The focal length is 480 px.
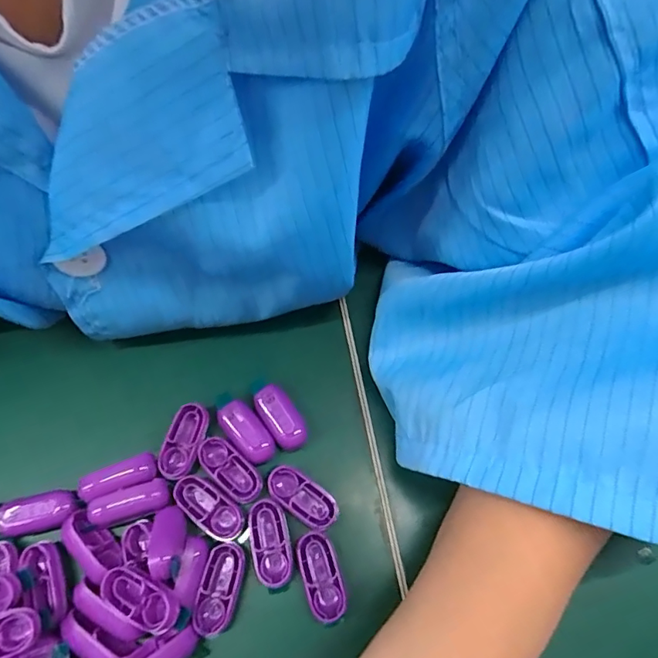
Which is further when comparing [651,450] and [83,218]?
[83,218]

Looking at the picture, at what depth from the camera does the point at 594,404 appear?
157mm

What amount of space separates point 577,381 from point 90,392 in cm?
24.5

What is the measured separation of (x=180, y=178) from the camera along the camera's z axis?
162mm

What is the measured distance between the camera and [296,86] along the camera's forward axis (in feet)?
0.491

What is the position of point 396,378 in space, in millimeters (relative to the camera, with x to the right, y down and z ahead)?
(29, 21, 207)

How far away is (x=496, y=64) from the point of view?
156 mm

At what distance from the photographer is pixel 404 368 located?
210mm

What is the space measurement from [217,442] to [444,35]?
0.597 ft

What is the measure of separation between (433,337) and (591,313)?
62 millimetres

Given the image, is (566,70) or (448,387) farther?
(448,387)

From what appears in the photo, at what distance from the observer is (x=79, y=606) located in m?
0.192

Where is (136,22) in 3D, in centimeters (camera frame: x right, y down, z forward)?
(-5.5, -8.7, 13.8)

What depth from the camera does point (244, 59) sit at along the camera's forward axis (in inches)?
5.74

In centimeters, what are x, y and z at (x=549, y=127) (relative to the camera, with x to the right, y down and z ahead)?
(7.3, -6.6, 16.0)

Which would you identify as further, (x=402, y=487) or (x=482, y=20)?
(x=402, y=487)

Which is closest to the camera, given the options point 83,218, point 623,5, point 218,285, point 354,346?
point 623,5

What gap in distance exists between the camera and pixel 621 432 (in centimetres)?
14.9

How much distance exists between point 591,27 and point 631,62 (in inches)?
0.65

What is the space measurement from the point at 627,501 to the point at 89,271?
0.694 feet

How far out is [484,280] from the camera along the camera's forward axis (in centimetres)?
18.7

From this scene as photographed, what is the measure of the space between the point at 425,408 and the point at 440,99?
111 millimetres

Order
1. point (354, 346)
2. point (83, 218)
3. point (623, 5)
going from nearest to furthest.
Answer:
point (623, 5)
point (83, 218)
point (354, 346)
